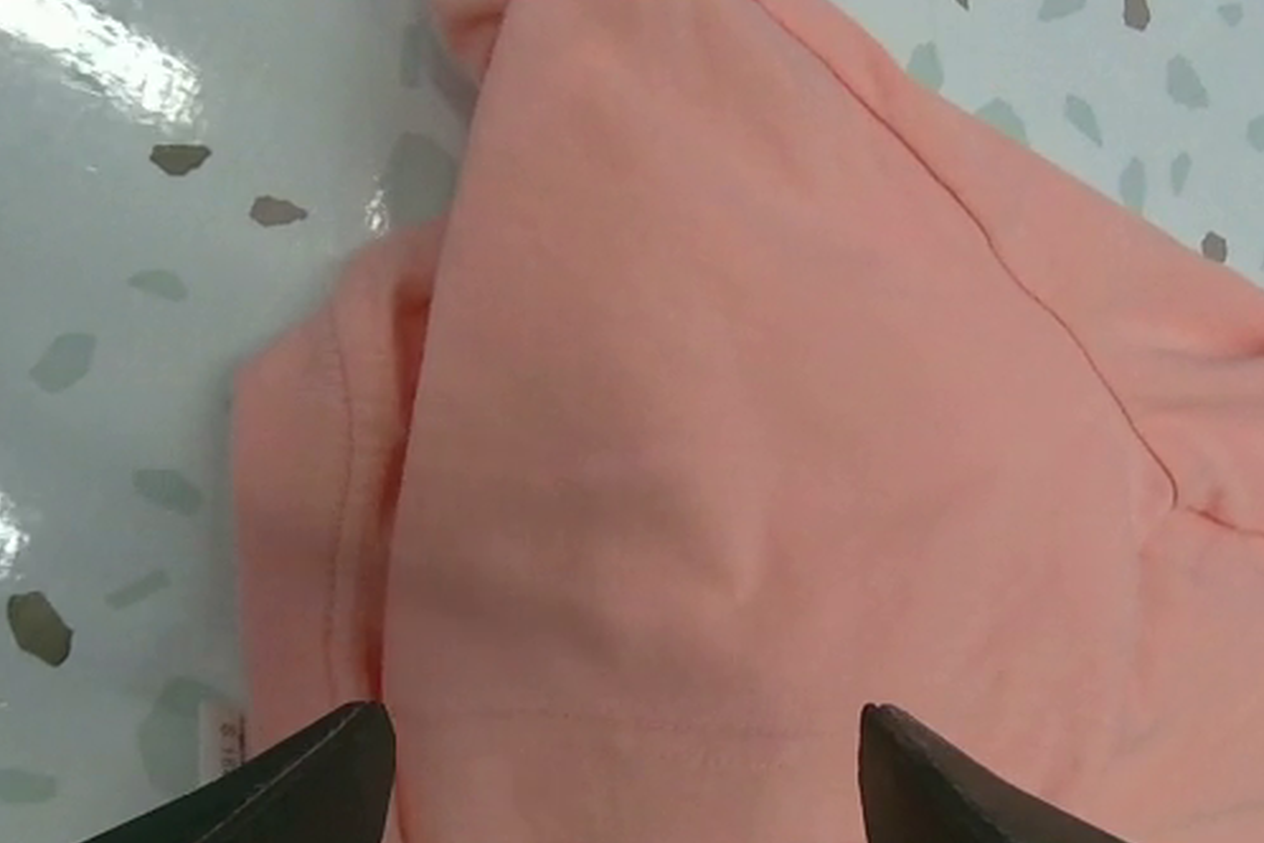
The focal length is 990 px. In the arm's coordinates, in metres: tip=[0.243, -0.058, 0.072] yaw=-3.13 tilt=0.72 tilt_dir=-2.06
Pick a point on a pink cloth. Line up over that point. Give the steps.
Pink cloth: at (770, 410)
Where the gripper would land: (535, 636)
Error right in the image ≈ 0.048 m
Error up in the image ≈ 0.042 m
Image right, in the arm's axes = (cos(yaw), sin(yaw)) = (cos(-3.13), sin(-3.13)) = (-1.000, -0.012)
Image up, in the arm's axes = (-sin(yaw), cos(yaw)) = (0.012, -1.000)
Move = error right × image right + error up × image up = 0.048 × (-1.000, -0.012) + 0.042 × (0.012, -1.000) = (-0.047, -0.043) m
New position = tip + move = (0.243, -0.058) + (-0.047, -0.043) = (0.196, -0.101) m
Length of the move = √((-0.047)² + (-0.043)²) = 0.064 m
Lined up to begin with (within 0.02 m)? 0.064 ≥ 0.02, so no
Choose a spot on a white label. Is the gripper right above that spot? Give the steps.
White label: at (222, 740)
Where the gripper would land: (535, 636)
Error right in the image ≈ -0.057 m
Error up in the image ≈ -0.017 m
Image right, in the arm's axes = (cos(yaw), sin(yaw)) = (cos(-3.13), sin(-3.13)) = (-1.000, -0.012)
Image up, in the arm's axes = (-sin(yaw), cos(yaw)) = (0.012, -1.000)
Move = error right × image right + error up × image up = -0.057 × (-1.000, -0.012) + (-0.017) × (0.012, -1.000) = (0.057, 0.018) m
New position = tip + move = (0.243, -0.058) + (0.057, 0.018) = (0.300, -0.040) m
Length of the move = √(0.057² + 0.018²) = 0.060 m
Lined up (within 0.02 m)? 0.060 ≥ 0.02, so no
